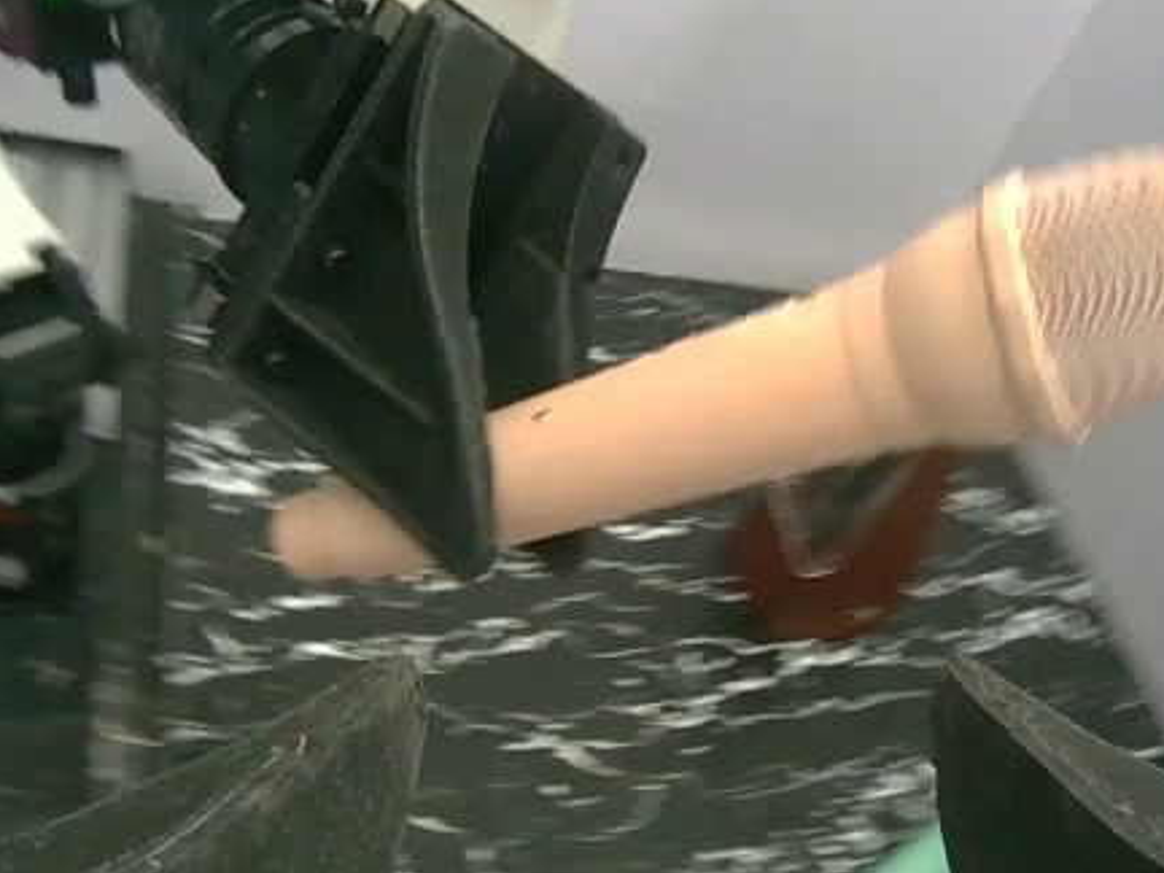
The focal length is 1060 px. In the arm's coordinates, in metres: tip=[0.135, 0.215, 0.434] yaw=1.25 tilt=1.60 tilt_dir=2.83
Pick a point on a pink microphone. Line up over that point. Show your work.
Pink microphone: at (844, 381)
Spot straight below the gripper: below the image
Error right in the image ~ 0.029 m
Error up in the image ~ 0.067 m
Image right, in the arm's axes = (cos(yaw), sin(yaw)) = (cos(1.25), sin(1.25)) = (0.315, 0.949)
Image up, in the arm's axes = (-sin(yaw), cos(yaw)) = (-0.949, 0.315)
Move = error right * image right + error up * image up = 0.029 * (0.315, 0.949) + 0.067 * (-0.949, 0.315) = (-0.054, 0.049) m
Goal = tip + move = (0.135, 0.215) + (-0.054, 0.049) = (0.081, 0.264) m
Distance to move = sqrt((-0.054)**2 + 0.049**2) = 0.073 m
Lined up before the move (within 0.02 m)? 0.073 >= 0.02, so no
